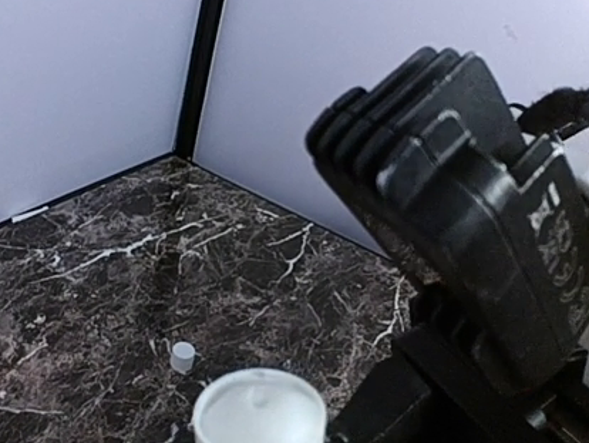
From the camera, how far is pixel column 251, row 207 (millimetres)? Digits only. 804
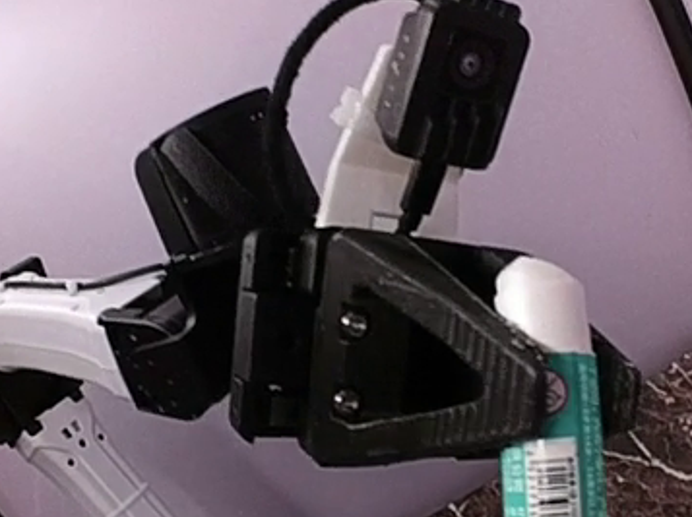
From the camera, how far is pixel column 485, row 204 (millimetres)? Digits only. 732
